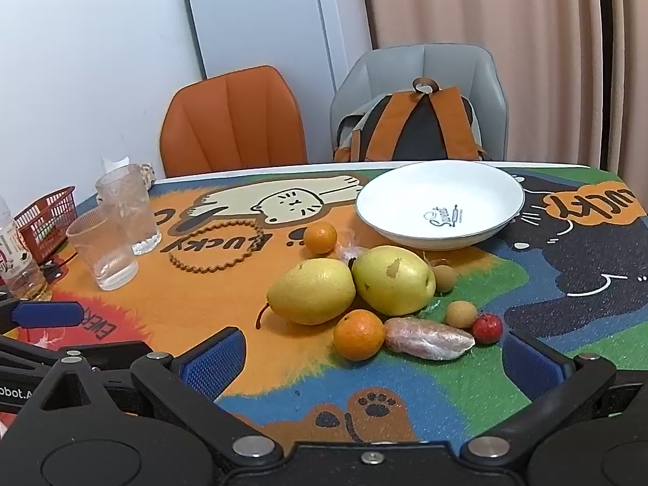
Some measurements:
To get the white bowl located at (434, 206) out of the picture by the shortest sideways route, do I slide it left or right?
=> right
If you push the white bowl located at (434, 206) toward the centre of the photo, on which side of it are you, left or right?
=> right
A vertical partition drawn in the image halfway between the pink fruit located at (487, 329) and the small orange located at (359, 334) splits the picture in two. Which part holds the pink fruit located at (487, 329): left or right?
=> right
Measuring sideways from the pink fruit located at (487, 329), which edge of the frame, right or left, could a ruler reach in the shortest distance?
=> right
